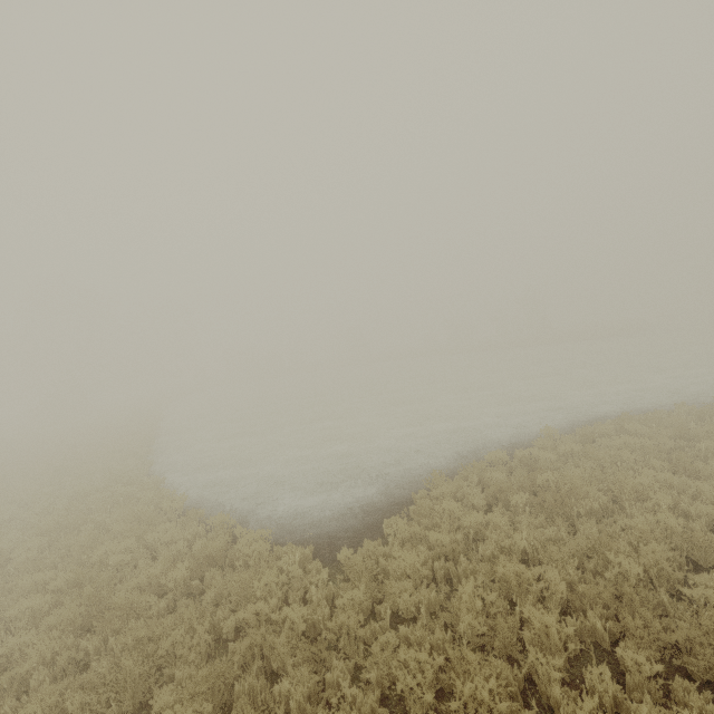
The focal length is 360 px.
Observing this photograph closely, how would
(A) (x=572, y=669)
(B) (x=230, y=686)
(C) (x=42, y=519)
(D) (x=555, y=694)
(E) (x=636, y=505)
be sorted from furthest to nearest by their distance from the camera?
1. (C) (x=42, y=519)
2. (E) (x=636, y=505)
3. (B) (x=230, y=686)
4. (A) (x=572, y=669)
5. (D) (x=555, y=694)

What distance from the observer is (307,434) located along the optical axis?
2038cm

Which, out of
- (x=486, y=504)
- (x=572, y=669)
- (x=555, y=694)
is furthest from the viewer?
(x=486, y=504)

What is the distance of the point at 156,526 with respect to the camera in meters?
9.98

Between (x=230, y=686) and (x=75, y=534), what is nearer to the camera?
(x=230, y=686)

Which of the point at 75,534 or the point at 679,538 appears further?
the point at 75,534

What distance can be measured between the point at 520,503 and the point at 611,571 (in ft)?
7.71

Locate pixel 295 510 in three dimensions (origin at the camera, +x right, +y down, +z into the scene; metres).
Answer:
(-1.84, 4.56, 10.62)

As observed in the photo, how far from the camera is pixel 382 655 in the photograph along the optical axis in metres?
4.91

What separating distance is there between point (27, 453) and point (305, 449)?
20.4 metres

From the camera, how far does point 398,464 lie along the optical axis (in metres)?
13.0

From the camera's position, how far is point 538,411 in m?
17.1

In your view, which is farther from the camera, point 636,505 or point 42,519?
point 42,519

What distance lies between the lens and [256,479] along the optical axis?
46.0 ft

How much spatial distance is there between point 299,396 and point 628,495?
30749mm

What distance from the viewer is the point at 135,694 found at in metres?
5.07

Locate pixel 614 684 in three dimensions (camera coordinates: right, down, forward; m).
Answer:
(2.98, 3.79, 4.14)

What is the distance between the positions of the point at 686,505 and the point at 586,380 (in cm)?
1728

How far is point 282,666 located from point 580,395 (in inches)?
748

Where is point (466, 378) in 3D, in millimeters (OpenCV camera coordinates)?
(9566, 1894, 31078)

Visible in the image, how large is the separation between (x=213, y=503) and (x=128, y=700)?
23.4 ft
